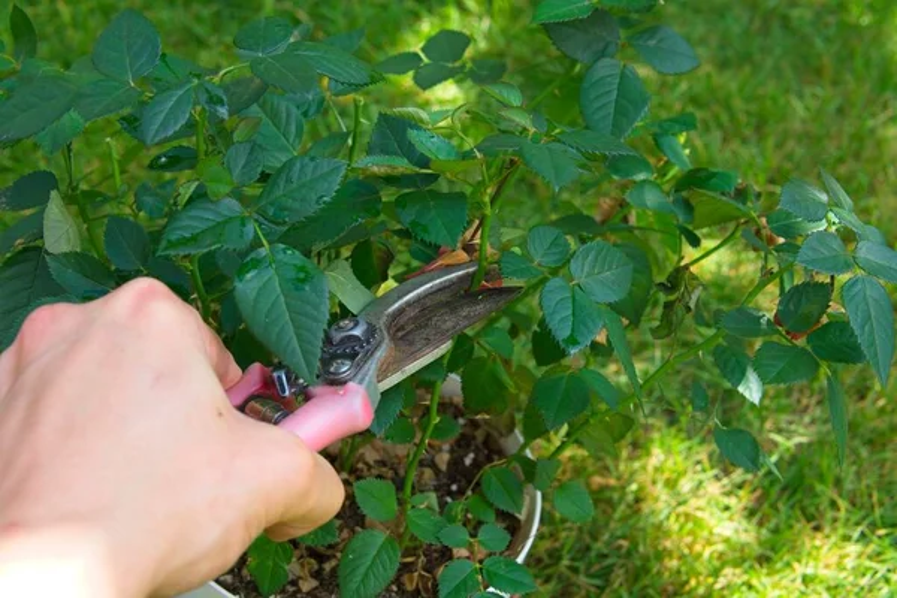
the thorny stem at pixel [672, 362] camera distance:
79.1 centimeters
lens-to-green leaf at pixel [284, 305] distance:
65.1 centimeters
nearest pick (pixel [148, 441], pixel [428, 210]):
pixel [148, 441]
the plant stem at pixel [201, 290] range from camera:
74.7 centimeters
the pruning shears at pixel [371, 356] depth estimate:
68.7 centimeters
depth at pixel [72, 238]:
75.4 centimeters
